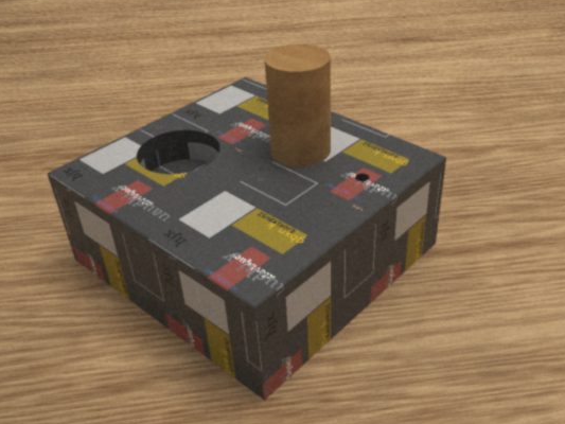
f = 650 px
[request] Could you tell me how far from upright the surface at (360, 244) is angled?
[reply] Approximately 0°
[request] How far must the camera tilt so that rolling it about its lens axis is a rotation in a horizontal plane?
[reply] Approximately 53°
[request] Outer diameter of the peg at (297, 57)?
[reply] Approximately 2.4 cm
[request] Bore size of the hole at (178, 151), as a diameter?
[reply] Approximately 3.3 cm
